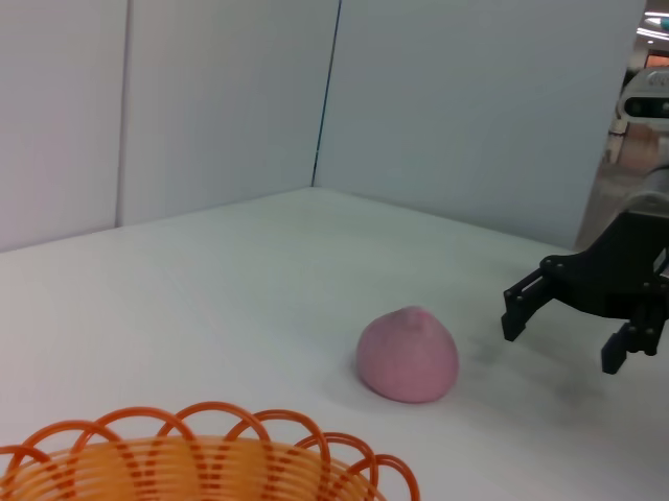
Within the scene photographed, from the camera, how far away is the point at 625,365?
0.46 meters

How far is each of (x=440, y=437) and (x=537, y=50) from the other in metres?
0.51

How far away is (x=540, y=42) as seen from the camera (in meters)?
0.70

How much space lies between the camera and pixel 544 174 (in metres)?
0.73

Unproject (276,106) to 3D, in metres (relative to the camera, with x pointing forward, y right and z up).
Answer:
(0.727, -0.058, 0.168)

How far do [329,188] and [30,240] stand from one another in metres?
0.42

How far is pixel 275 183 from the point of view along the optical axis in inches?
30.35

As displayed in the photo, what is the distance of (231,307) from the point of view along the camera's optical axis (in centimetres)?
45.9

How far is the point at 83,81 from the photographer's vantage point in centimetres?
50.5

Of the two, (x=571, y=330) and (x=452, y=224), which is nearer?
(x=571, y=330)

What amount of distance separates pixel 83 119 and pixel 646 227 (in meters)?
0.42

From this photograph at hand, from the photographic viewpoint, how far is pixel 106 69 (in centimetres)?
52.0

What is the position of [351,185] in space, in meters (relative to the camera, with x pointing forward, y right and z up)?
(0.830, 0.032, 0.089)

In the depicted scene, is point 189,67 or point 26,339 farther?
point 189,67

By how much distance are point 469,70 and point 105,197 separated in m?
0.43

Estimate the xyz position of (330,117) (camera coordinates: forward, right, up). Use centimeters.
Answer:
(81.8, 0.5, 17.5)

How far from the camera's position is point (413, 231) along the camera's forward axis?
720 mm

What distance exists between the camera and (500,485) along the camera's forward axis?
0.31 metres

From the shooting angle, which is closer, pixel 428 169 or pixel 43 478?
pixel 43 478

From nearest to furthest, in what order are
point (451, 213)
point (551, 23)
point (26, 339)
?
point (26, 339) < point (551, 23) < point (451, 213)

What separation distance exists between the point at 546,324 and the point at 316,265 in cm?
19.8

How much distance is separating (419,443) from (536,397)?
4.12 inches

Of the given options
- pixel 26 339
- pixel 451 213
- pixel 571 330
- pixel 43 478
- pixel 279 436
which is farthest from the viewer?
pixel 451 213
